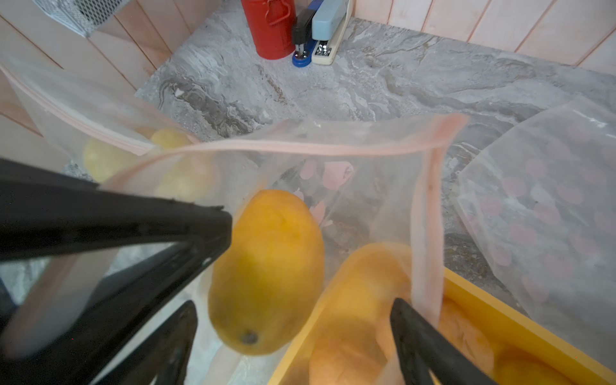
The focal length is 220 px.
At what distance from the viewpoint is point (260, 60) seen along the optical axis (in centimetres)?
43.6

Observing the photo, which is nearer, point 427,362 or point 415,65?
point 427,362

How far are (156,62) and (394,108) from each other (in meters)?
0.545

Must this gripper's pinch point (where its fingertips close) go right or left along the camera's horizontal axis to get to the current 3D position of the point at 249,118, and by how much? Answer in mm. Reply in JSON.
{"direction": "left", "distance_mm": 82}

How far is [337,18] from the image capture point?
375mm

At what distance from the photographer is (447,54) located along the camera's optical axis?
0.361 m

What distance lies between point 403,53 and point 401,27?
0.066 m

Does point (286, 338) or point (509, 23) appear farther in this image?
point (509, 23)

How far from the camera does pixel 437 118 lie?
1.039 feet

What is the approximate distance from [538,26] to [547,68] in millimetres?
58

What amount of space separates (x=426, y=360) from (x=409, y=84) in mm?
380

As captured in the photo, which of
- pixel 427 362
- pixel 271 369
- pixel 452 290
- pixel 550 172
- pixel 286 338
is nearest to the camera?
pixel 427 362

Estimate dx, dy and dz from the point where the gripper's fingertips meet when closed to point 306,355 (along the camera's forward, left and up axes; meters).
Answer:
(0.100, -0.009, -0.089)

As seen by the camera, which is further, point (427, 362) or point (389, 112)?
point (389, 112)

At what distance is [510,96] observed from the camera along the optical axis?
0.314 meters

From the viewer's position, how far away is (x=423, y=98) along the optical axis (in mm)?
336

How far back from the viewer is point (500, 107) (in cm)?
31.0

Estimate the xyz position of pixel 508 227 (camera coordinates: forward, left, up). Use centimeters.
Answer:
(25.0, -24.8, -4.1)

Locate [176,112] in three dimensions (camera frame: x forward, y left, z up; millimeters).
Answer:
(420, 232, 142)

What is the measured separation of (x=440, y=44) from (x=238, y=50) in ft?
1.263

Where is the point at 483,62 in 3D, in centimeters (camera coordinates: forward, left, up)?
(34.4, -30.2, 19.1)

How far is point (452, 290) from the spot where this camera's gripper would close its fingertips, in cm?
16.7

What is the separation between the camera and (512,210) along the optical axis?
25.6 cm

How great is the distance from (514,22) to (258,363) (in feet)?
1.856

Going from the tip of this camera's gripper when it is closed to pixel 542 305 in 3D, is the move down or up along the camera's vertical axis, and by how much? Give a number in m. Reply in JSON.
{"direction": "down", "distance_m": 0.059}

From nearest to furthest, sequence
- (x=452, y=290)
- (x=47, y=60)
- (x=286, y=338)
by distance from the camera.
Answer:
(x=286, y=338) < (x=452, y=290) < (x=47, y=60)

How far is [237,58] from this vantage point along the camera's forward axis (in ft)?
1.482
